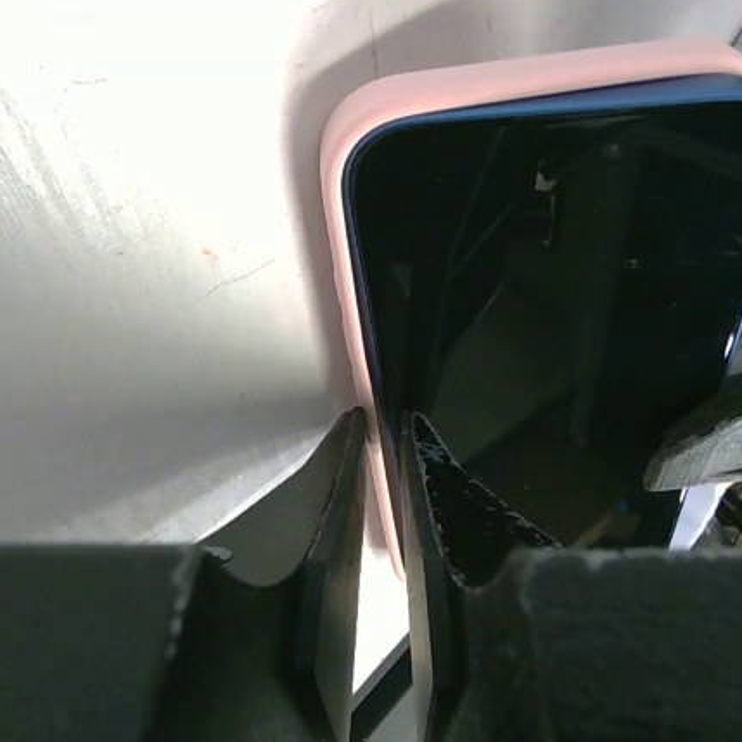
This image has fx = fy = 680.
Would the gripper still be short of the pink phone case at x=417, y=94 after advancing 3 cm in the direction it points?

no

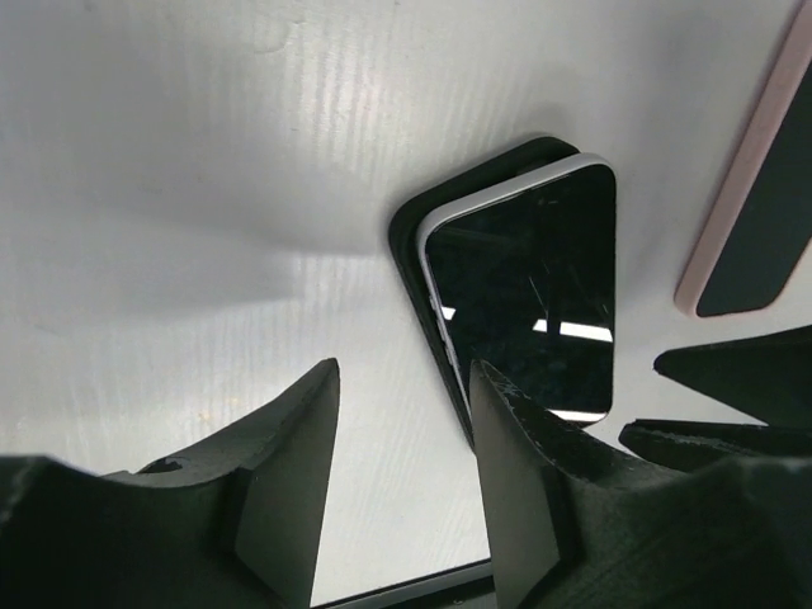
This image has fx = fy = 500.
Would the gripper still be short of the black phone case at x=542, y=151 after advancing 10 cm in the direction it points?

no

